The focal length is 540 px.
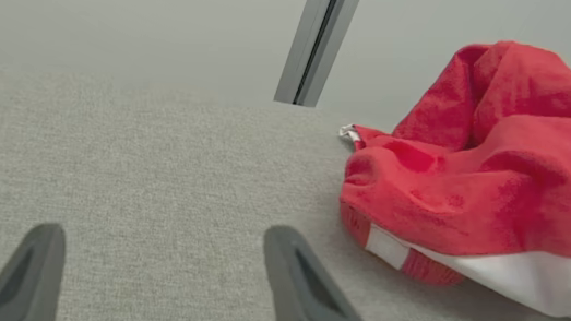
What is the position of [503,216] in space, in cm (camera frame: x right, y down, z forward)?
(8.9, 2.4, 24.1)

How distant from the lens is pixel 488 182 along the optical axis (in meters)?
0.247

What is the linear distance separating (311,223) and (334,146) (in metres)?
0.104

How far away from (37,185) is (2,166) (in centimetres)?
2.4

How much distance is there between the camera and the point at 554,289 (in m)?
0.228

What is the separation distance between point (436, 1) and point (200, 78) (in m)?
0.318

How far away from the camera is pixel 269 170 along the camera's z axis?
1.068 feet

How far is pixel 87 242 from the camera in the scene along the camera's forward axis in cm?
22.3

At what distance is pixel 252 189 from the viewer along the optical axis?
30.1 centimetres

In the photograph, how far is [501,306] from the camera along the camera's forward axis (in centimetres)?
27.6

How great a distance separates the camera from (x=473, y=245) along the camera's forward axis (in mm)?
237

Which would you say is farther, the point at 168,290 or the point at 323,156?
the point at 323,156

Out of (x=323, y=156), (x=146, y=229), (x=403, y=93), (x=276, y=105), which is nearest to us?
(x=146, y=229)

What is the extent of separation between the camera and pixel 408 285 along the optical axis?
268 mm

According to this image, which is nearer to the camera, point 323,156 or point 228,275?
point 228,275

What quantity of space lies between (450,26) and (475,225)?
1.925 ft

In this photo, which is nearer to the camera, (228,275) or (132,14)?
(228,275)

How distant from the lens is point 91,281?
206 millimetres

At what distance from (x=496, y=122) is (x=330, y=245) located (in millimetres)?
114

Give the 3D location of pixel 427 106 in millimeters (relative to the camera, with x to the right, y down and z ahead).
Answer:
(85, -32, 356)

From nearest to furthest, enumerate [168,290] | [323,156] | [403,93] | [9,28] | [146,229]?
[168,290] → [146,229] → [323,156] → [9,28] → [403,93]

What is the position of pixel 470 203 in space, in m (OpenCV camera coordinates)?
(0.076, 0.019, 0.243)
